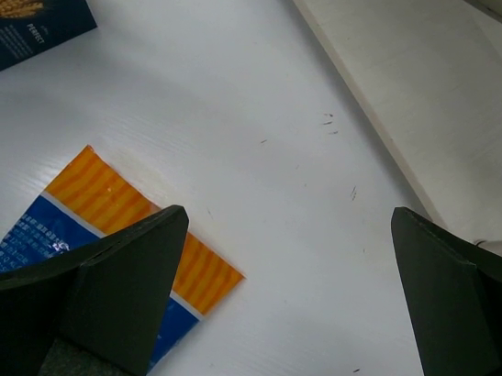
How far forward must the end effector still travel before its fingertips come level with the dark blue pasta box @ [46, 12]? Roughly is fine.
Estimated 24 cm.
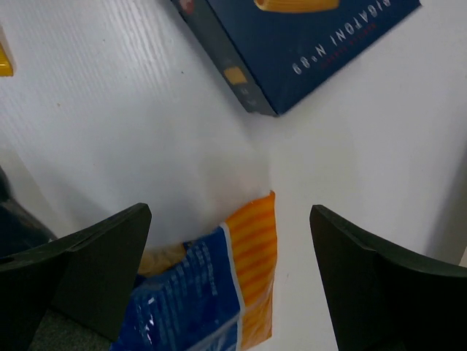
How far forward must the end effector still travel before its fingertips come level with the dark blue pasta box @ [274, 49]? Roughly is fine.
Estimated 10 cm.
